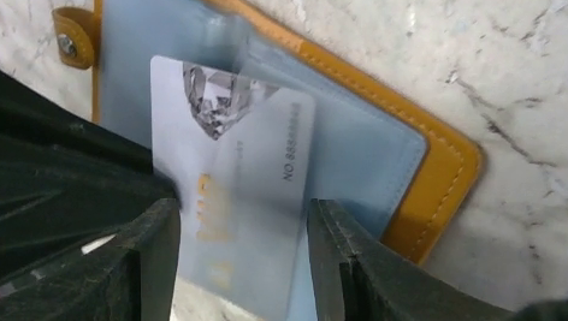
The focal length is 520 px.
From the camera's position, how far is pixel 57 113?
16.5 cm

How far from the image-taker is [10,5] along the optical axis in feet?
0.937

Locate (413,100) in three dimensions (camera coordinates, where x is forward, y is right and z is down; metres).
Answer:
(0.130, 0.032, -0.015)

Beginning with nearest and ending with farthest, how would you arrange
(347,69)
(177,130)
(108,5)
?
1. (347,69)
2. (177,130)
3. (108,5)

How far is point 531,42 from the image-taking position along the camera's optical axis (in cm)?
10.8

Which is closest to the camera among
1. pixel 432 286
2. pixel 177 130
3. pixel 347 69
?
pixel 432 286

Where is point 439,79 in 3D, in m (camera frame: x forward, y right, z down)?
(0.124, 0.037, -0.019)

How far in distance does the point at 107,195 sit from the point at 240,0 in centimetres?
7.4

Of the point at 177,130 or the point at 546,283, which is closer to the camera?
the point at 546,283

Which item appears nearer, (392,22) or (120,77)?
(392,22)

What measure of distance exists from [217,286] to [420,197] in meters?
0.087

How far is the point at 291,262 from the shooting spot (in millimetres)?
168

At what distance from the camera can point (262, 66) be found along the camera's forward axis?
0.152 m

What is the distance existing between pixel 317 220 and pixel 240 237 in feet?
0.146

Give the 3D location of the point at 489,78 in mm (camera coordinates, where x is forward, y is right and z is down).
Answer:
(116, 45, -18)

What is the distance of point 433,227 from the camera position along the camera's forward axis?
0.134 meters

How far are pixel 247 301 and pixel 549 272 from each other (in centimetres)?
10.0

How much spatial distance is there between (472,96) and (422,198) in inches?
1.14

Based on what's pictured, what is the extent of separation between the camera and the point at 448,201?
12.9cm

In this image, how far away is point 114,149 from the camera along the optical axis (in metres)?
0.172

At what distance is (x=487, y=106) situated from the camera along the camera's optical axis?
11.8 centimetres

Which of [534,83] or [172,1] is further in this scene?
[172,1]

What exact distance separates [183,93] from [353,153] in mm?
56
